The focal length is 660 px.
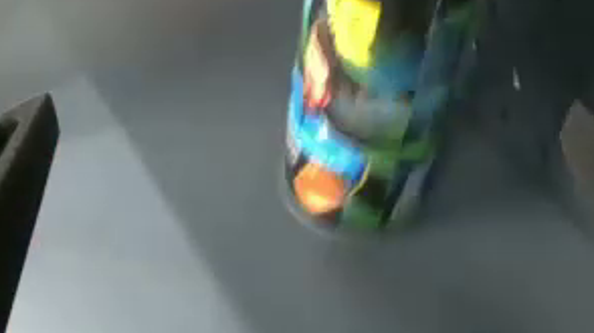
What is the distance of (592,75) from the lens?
26.8cm

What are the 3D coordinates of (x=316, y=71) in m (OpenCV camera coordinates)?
(0.006, -0.032, 0.226)

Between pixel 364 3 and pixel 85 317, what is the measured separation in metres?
0.181

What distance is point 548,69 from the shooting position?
0.933 ft

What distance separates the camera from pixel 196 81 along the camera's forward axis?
36.0 cm

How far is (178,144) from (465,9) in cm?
18.1

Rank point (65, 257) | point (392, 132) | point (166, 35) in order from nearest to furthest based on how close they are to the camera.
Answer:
point (392, 132)
point (65, 257)
point (166, 35)

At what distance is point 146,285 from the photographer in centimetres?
29.1

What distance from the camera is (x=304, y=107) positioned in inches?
9.73

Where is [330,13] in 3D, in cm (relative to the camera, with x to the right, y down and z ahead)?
(1.0, -4.7, 20.1)

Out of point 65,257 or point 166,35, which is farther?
point 166,35

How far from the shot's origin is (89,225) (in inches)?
12.02

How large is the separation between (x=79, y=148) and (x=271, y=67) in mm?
113

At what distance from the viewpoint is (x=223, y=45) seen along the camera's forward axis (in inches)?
14.83

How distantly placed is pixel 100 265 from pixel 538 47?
0.211 m

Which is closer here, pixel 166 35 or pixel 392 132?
pixel 392 132

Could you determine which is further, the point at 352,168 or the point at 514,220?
the point at 514,220

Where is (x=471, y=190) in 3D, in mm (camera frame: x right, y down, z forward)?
(84, 12, 327)

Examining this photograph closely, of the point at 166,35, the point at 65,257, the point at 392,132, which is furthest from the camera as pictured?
the point at 166,35

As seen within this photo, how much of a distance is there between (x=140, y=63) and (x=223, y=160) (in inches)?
3.21

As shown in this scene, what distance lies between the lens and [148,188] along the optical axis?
1.043 feet

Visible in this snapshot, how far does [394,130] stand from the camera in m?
0.232

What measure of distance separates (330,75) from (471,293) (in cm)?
13.4
